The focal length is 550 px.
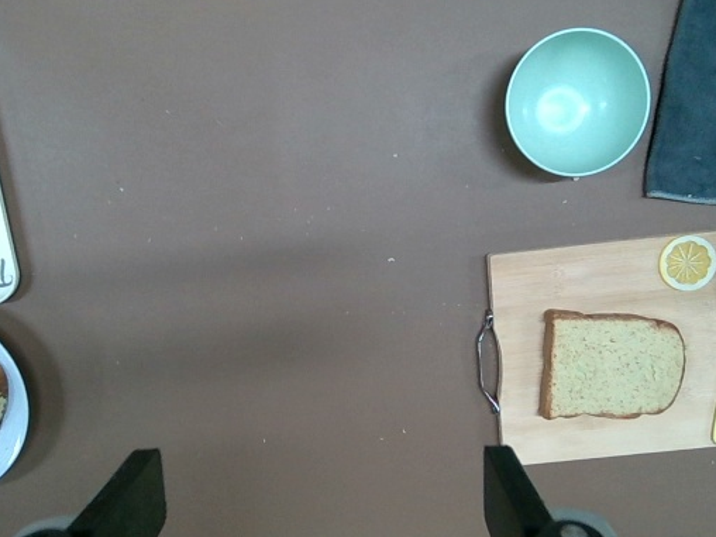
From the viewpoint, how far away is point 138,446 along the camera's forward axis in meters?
0.620

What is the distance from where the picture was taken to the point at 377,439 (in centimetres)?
61.1

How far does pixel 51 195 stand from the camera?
0.573m

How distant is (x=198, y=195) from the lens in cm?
57.0

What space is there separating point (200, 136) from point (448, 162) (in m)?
0.257

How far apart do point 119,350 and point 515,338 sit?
1.414ft

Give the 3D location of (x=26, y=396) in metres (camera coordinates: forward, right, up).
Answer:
(0.579, -0.353, -0.136)

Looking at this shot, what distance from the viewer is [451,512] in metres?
0.625

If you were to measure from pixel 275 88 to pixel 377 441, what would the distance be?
396 millimetres

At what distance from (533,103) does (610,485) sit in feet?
1.417

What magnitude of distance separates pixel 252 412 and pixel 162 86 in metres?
0.360

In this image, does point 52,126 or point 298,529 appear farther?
point 298,529

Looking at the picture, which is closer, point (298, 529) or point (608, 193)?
point (608, 193)

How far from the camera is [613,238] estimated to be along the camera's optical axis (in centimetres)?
56.9

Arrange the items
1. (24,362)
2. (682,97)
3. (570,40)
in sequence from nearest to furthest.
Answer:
(570,40), (682,97), (24,362)

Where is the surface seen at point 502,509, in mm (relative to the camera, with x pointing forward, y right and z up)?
(130, 34, -57)

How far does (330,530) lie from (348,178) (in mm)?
402

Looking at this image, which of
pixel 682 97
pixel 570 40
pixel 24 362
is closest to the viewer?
pixel 570 40

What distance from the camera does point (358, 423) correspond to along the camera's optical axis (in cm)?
60.8

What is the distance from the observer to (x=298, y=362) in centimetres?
59.8

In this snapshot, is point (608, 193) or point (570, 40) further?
point (608, 193)

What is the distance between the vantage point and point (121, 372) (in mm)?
605

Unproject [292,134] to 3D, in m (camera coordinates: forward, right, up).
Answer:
(0.557, -0.067, 0.137)
